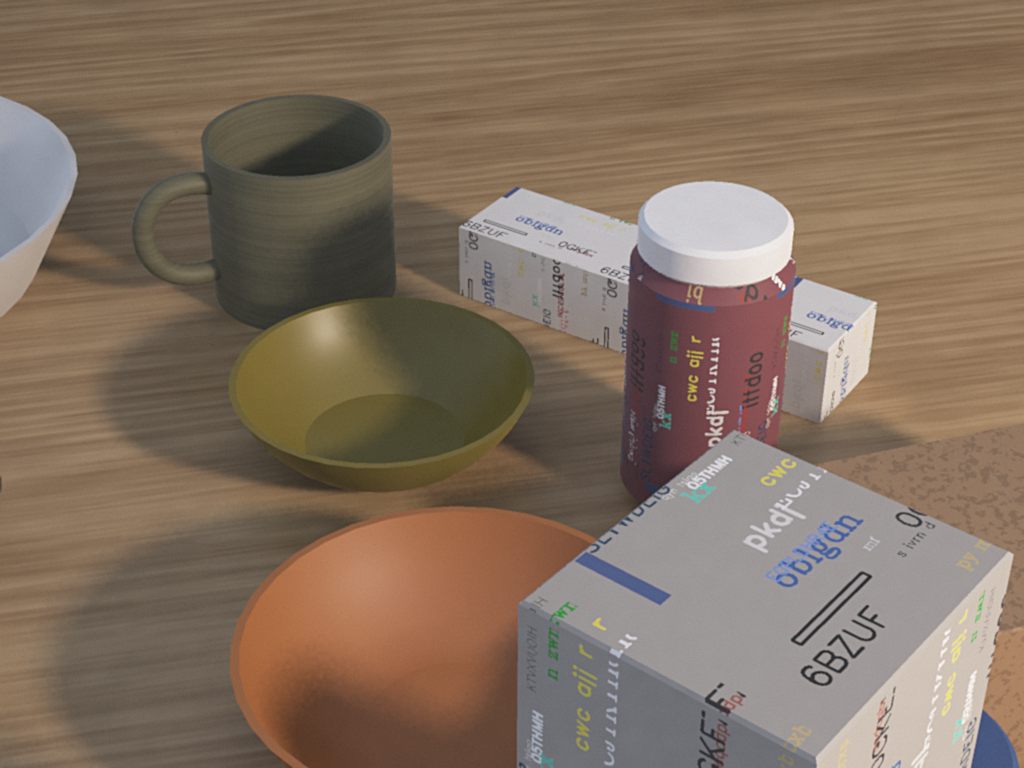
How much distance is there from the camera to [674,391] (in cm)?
69.0

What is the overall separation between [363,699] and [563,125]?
460 mm

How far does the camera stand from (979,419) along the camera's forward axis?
0.787 m

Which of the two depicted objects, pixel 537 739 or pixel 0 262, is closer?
pixel 537 739

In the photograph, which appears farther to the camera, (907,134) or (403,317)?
(907,134)

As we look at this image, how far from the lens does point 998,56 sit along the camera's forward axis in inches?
43.13

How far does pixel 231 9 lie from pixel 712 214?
21.90 inches

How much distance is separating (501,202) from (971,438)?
27.7cm

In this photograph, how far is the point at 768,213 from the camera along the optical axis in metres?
0.681

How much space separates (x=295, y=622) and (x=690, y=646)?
31.5cm

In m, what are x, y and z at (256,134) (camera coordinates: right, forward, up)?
(-0.119, 0.867, 0.117)

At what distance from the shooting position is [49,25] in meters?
1.127

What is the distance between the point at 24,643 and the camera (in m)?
0.669

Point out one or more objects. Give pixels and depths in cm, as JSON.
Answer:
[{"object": "bowl", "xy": [381, 391], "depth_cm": 79.4}, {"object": "jar", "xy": [704, 327], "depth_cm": 67.1}]

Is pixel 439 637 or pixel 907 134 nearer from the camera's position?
pixel 439 637

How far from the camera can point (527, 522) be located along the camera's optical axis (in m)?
0.664

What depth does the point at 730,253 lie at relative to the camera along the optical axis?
0.657 m

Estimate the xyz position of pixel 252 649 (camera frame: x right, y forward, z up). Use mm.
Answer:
(-86, 616, -88)
